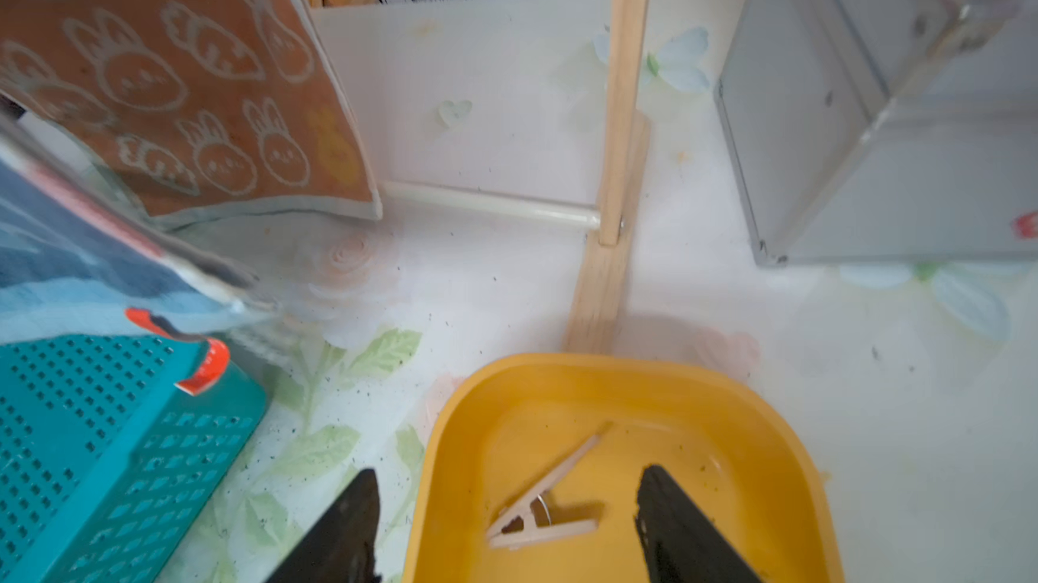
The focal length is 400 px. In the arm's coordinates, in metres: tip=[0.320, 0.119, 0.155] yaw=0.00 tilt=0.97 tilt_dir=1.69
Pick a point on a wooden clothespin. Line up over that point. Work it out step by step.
Wooden clothespin: pixel (551, 481)
Spot straight below the gripper: (555, 487)
Error right in the picture ≈ -0.003 m
Error up in the picture ≈ 0.003 m
Picture right, in the arm's axes = (cos(yaw), sin(yaw)) = (cos(0.00), sin(0.00)) = (1.000, 0.000)
Picture up, in the arm's axes = (-sin(yaw), cos(yaw)) = (0.000, 1.000)
Move = error right · picture right + error up · picture up = -0.003 · (1.000, 0.000) + 0.003 · (0.000, 1.000) = (-0.003, 0.003) m
New position = tip + move = (0.320, 0.119) + (-0.003, 0.003) = (0.317, 0.122) m
Length of the move = √((-0.003)² + 0.003²) = 0.004 m
Lined up to begin with (within 0.02 m)? 0.004 < 0.02, so yes
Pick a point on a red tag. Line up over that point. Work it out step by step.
Red tag: pixel (203, 368)
Spot straight below the gripper: (555, 487)
Error right in the picture ≈ -0.153 m
Error up in the picture ≈ 0.043 m
Picture right, in the arm's axes = (cos(yaw), sin(yaw)) = (cos(0.00), sin(0.00)) = (1.000, 0.000)
Picture up, in the arm's axes = (-sin(yaw), cos(yaw)) = (0.000, 1.000)
Move = error right · picture right + error up · picture up = -0.153 · (1.000, 0.000) + 0.043 · (0.000, 1.000) = (-0.153, 0.043) m
New position = tip + move = (0.320, 0.119) + (-0.153, 0.043) = (0.167, 0.162) m
Length of the move = √((-0.153)² + 0.043²) = 0.159 m
Lined up to begin with (within 0.02 m)? 0.159 ≥ 0.02, so no
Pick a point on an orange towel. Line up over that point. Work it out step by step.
Orange towel: pixel (135, 52)
Spot straight below the gripper: (555, 487)
Error right in the picture ≈ -0.255 m
Error up in the picture ≈ 0.231 m
Picture right, in the arm's axes = (cos(yaw), sin(yaw)) = (cos(0.00), sin(0.00)) = (1.000, 0.000)
Picture up, in the arm's axes = (-sin(yaw), cos(yaw)) = (0.000, 1.000)
Move = error right · picture right + error up · picture up = -0.255 · (1.000, 0.000) + 0.231 · (0.000, 1.000) = (-0.255, 0.231) m
New position = tip + move = (0.320, 0.119) + (-0.255, 0.231) = (0.065, 0.350) m
Length of the move = √((-0.255)² + 0.231²) = 0.344 m
Lined up to begin with (within 0.02 m)? 0.344 ≥ 0.02, so no
